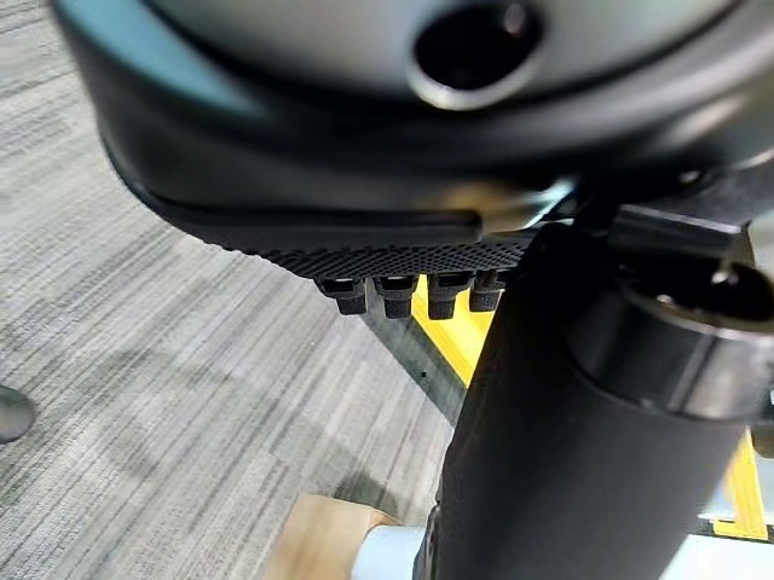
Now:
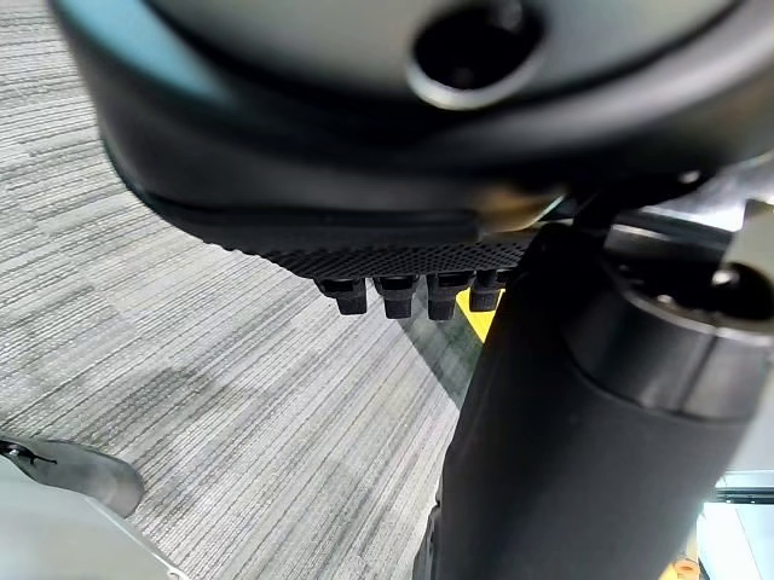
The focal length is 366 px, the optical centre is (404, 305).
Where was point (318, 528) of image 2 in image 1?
[222, 433]
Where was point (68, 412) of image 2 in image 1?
out of view
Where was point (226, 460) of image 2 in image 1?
[115, 382]
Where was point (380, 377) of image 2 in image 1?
[280, 300]
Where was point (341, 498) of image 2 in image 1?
[245, 407]
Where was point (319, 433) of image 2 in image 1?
[216, 353]
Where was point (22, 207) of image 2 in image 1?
out of view
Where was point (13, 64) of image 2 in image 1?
out of view
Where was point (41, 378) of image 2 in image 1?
out of view
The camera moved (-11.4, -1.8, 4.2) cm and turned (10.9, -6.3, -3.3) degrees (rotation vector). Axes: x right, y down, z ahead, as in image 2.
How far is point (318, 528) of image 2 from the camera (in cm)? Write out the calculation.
Match in image 1: (222, 433)
Lens distortion: small
Without the rotation = (222, 433) rotated by (-10.9, 6.3, 3.3) degrees = (248, 498)
Shift in x = 248 - 318 = -70 px
Pixels from centre = 248 - 404 = -156 px
Depth = (focal length * move right - pixels from centre * move ahead) / shift = (366 * (-11.4) - (-156) * 4.2) / (-70) = (-4172.4 - (-655.2)) / (-70) = -3517.2 / (-70) = 50.2 cm
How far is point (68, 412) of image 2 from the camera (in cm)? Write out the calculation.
Match in image 1: out of view, so can't triangulate
Depth ≈ 36.8 cm
